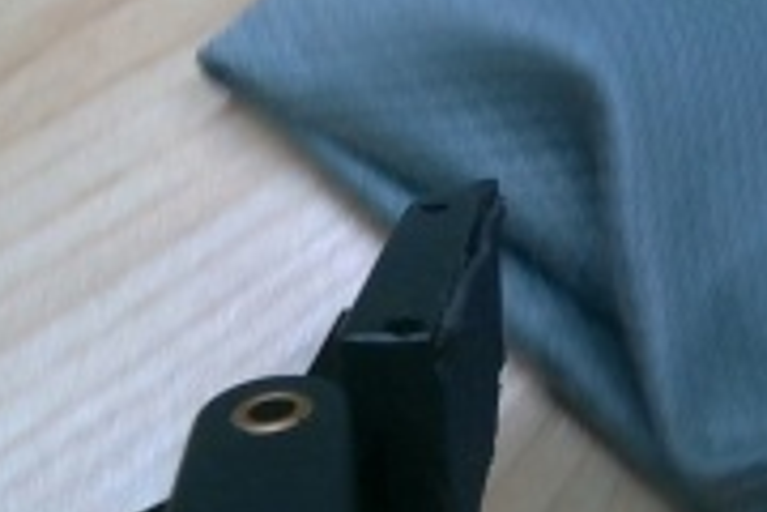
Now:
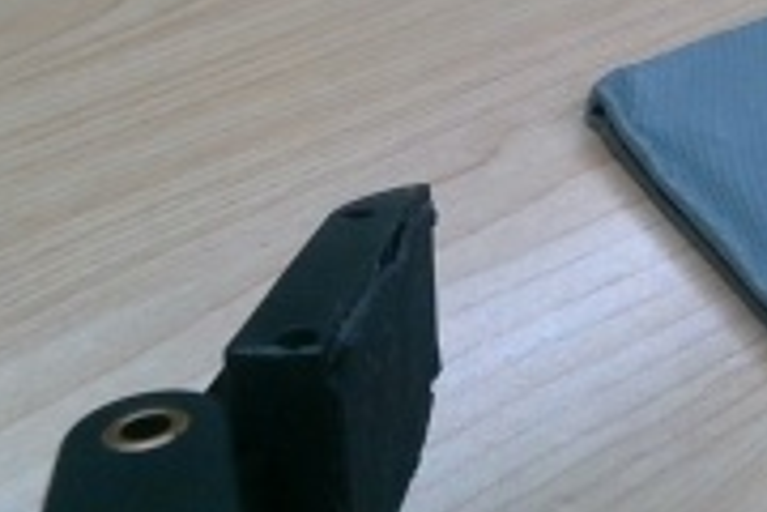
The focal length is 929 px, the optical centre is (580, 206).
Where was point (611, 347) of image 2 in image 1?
[93, 284]
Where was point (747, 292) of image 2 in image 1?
[316, 157]
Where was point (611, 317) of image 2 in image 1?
[98, 238]
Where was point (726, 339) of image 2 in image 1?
[278, 235]
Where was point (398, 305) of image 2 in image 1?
on the gripper
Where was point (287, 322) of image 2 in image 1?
on the gripper
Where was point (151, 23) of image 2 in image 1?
out of view
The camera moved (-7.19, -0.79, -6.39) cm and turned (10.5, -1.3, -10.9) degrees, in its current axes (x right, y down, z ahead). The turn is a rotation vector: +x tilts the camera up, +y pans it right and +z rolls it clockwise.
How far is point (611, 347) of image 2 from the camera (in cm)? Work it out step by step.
Same point in image 1: (93, 284)
Lens distortion: small
Without the rotation = (93, 284) rotated by (-10.5, 1.3, 10.9) degrees = (86, 363)
Parallax in x = 86 - 611 = -525 px
Pixels from centre = 86 - 580 = -494 px
Depth = (focal length × move right - pixels from centre × move ahead) / parallax = (929 × (-7.19) - (-494) × (-6.39)) / (-525) = (-6679.51 - 3156.66) / (-525) = -9836.17 / (-525) = 18.7 cm
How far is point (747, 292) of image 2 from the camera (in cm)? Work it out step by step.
Same point in image 1: (316, 157)
Lens distortion: small
Without the rotation = (316, 157) rotated by (-10.5, 1.3, 10.9) degrees = (336, 280)
Parallax in x = 336 - 747 = -411 px
Pixels from centre = 336 - 580 = -244 px
Depth = (focal length × move right - pixels from centre × move ahead) / parallax = (929 × (-7.19) - (-244) × (-6.39)) / (-411) = (-6679.51 - 1559.16) / (-411) = -8238.67 / (-411) = 20.0 cm
